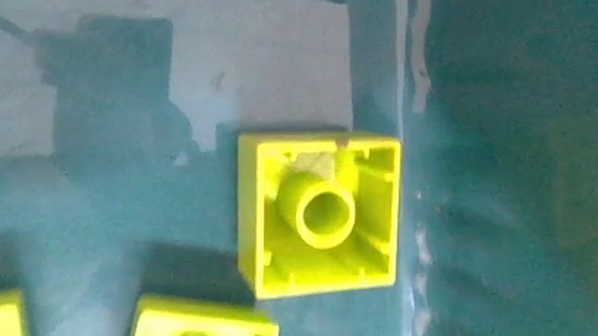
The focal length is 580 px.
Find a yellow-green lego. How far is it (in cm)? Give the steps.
Pixel: (317, 195)
Endpoints: (238, 215), (397, 215)
Span in pixels = 397 - 238 = 159 px
True span ≈ 3.5 cm
Depth = focal length × true span / span in pixels = 580 × 3.5 / 159 = 12.8 cm
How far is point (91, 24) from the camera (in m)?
0.122
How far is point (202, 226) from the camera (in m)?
0.136
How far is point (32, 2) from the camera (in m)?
0.118
